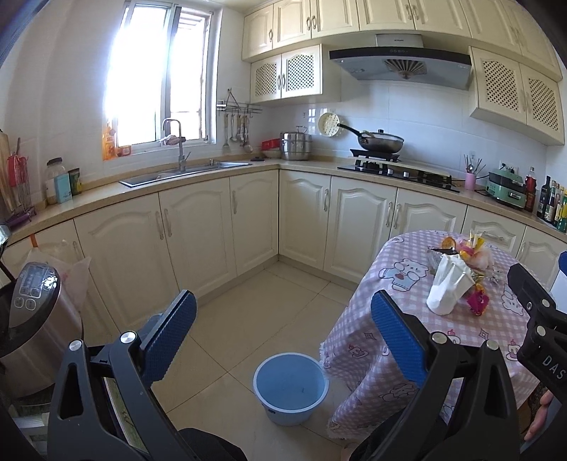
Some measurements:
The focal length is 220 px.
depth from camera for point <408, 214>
roughly 103.2 centimetres
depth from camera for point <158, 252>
roughly 93.9 centimetres
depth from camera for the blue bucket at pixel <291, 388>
roughly 73.1 centimetres
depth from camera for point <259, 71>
roughly 159.4 centimetres
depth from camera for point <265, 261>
roughly 163.2 centimetres
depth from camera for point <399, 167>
roughly 113.2 centimetres
